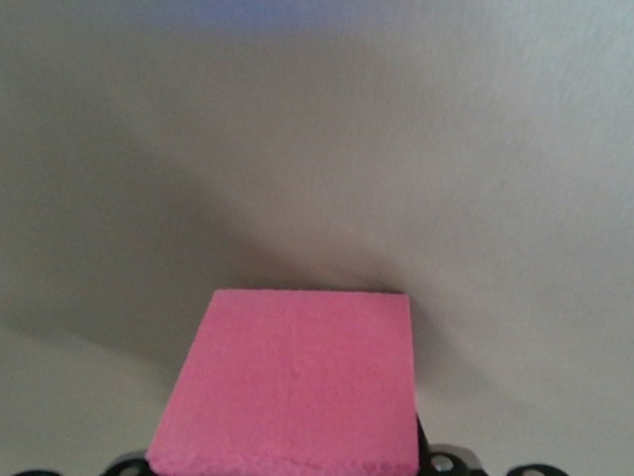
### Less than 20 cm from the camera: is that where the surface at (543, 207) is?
Yes

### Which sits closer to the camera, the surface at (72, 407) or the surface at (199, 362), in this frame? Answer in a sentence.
Pretty sure it's the surface at (199, 362).

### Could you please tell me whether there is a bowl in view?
No, there's no bowl in view.

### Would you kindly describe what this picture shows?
A pink block sits at the bottom of the view between parts of a black gripper, with a plain, softly shadowed greyish surface beyond it.

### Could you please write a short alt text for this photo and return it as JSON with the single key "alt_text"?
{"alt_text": "A pink block with black gripper parts at the bottom edge, against a plain greyish-beige surface."}

